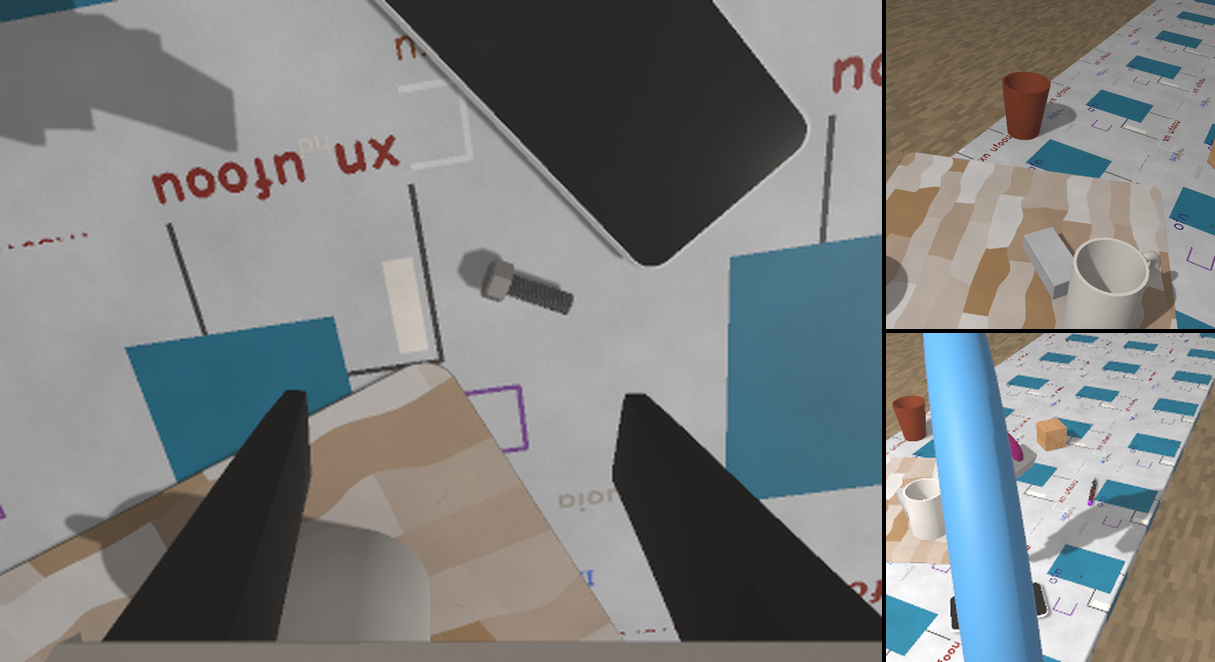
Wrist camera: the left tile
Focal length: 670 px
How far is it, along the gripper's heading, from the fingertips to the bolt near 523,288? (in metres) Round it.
The bolt near 523,288: 0.11 m.
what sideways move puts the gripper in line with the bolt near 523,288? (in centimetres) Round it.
Something like 3 cm to the right.
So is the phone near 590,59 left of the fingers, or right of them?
My answer: right.
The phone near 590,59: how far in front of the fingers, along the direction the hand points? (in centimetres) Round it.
Looks like 11 cm.
